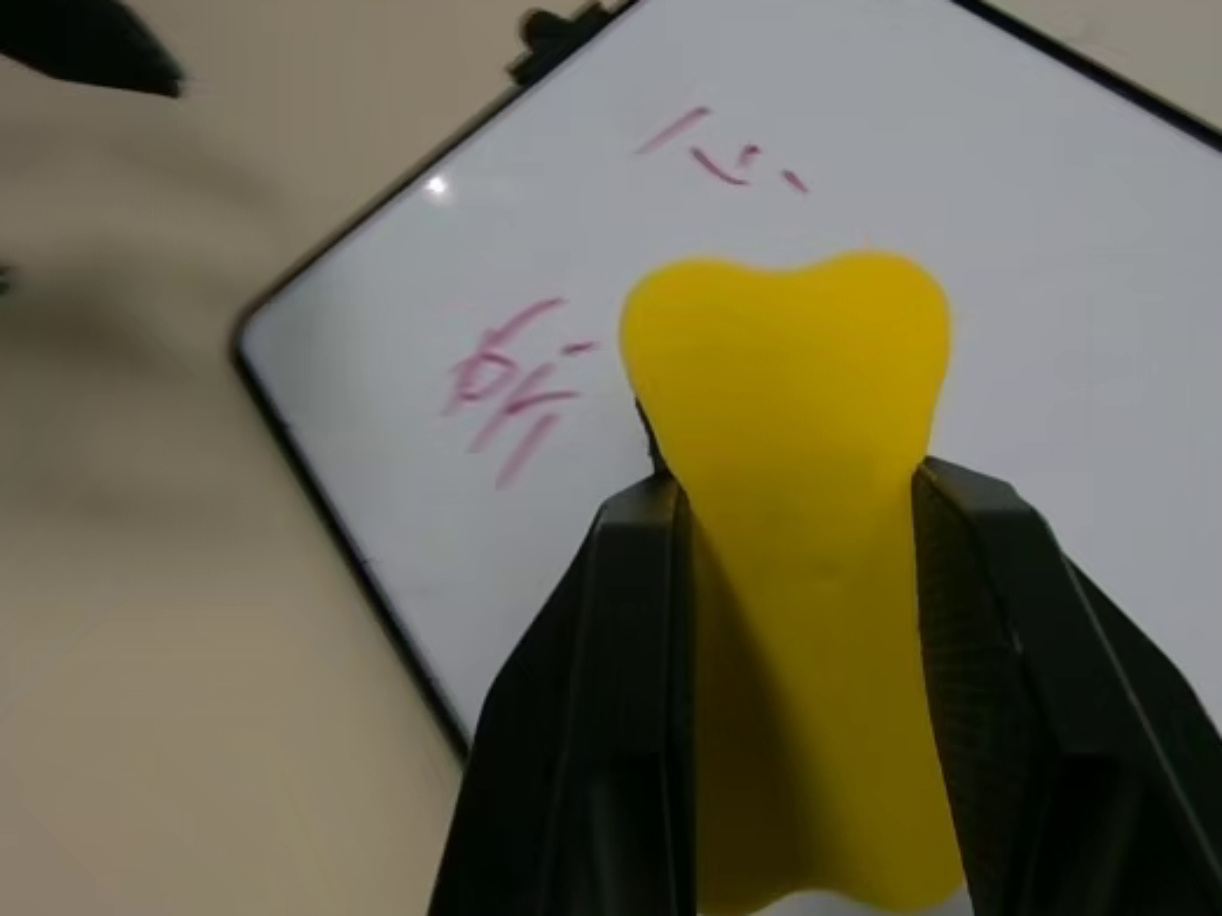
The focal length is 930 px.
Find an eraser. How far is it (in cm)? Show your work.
Pixel: (795, 559)
Edges: (781, 270), (805, 889)
Size in pixels = √((805 - 781)² + (889 - 270)²) = 619 px
Actual size ≈ 6.2 cm
Depth = focal length × actual size / size in pixels = 930 × 6.2 / 619 = 9.3 cm
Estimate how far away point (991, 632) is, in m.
0.071
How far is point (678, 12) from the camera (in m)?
0.237
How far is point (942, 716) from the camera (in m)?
0.086
